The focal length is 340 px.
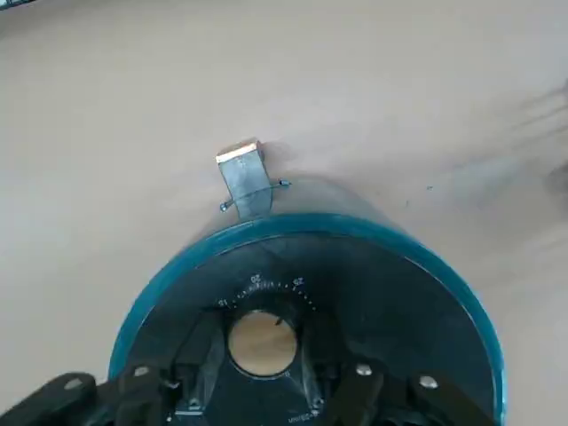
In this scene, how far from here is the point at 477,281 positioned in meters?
0.434

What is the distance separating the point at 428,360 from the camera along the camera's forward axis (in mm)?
173

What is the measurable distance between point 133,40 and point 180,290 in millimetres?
357

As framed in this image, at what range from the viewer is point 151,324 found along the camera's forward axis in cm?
16.9

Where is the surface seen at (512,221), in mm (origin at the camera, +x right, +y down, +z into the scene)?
(279, 6, 421)

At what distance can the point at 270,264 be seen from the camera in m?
0.164

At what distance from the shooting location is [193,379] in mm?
106

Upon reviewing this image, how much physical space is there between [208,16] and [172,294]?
1.153ft

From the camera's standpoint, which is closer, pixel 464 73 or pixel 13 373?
pixel 464 73

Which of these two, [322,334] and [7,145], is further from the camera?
[7,145]

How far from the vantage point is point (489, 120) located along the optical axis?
40.3cm

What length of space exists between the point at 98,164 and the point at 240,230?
33.8 cm

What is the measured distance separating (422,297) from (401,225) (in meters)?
0.270

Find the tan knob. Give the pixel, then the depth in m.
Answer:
(261, 340), 0.148 m

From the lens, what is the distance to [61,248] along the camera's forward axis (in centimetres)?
43.7

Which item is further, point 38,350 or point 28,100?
point 38,350

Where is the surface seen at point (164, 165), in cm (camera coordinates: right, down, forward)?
(-14.9, -6.3, 41.9)

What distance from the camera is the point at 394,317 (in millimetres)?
169
